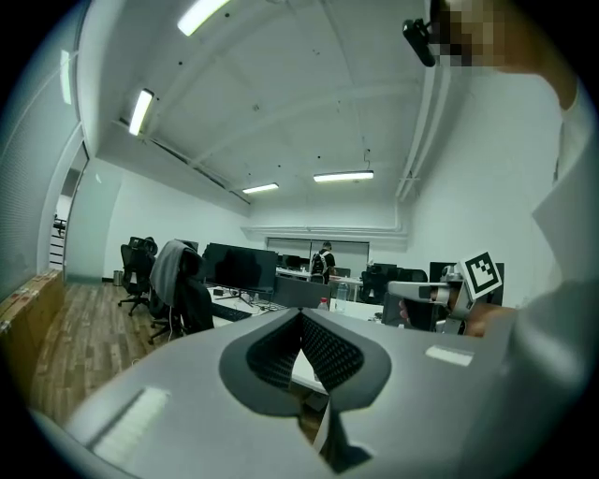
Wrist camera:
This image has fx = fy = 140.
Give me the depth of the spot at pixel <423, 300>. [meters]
0.15 metres.

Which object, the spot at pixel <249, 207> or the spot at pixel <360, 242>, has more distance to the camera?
The spot at pixel <249, 207>.

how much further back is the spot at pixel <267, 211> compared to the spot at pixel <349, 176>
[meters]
2.79 metres.

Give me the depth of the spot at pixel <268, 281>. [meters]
1.10 metres.

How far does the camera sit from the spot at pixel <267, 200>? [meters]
5.41 metres.

